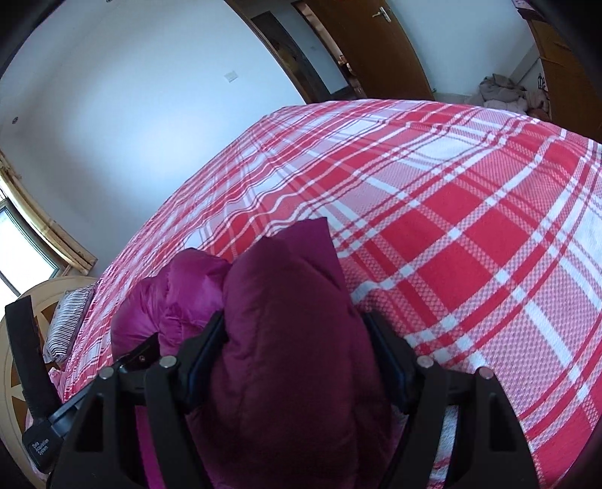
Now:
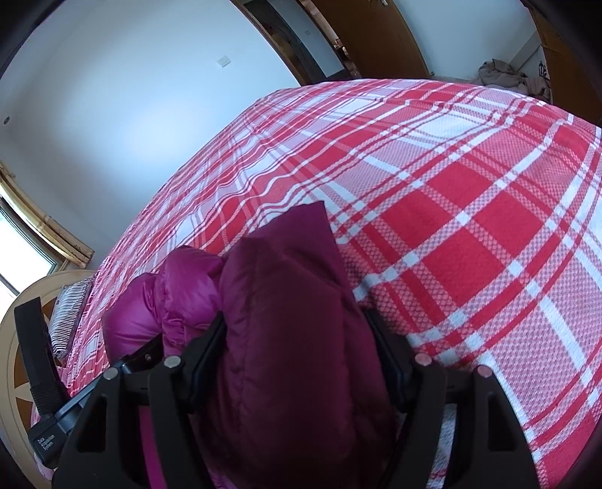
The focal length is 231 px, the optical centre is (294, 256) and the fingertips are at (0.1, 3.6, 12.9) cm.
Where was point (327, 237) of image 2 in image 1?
[331, 250]
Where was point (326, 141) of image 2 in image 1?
[331, 162]
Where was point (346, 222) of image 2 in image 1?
[348, 238]
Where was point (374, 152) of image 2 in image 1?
[376, 174]
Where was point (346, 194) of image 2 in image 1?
[349, 212]
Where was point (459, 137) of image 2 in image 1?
[454, 158]
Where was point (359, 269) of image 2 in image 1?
[358, 280]
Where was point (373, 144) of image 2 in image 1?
[375, 165]
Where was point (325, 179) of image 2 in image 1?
[330, 198]
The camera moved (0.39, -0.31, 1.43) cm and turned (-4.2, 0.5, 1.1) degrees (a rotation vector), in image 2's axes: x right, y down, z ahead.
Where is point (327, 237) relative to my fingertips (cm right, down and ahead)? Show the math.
Same point in image 1: (331, 250)
Lens distortion: small
Without the rotation = (331, 250) rotated by (4.2, -0.5, -1.1) degrees = (329, 232)
Disparity in y = 232 - 237 = -5 px, too small to triangulate
Depth: about 11.5 cm
Right of the camera = (x - centre x) * depth / focal length = (327 - 294) * 11.5 / 231 = 1.6 cm
Down from the camera = (y - centre y) * depth / focal length = (237 - 256) * 11.5 / 231 = -0.9 cm
Offset = (right, down, depth) - fingertips = (1.6, -0.9, 11.5) - (0.1, 3.6, 12.9) = (1.5, -4.5, -1.4) cm
Between the fingers? no
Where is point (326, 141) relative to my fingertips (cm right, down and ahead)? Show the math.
Same point in image 1: (331, 162)
Lens distortion: small
Without the rotation = (331, 162) rotated by (4.2, -0.5, -1.1) degrees = (328, 141)
Disparity in x = 328 - 326 = 2 px, too small to triangulate
Depth: about 22.8 cm
Right of the camera: about 3.5 cm
Down from the camera: about -12.6 cm
Offset = (right, down, depth) - fingertips = (3.5, -12.6, 22.8) - (0.1, 3.6, 12.9) = (3.4, -16.2, 9.9) cm
Between the fingers? no
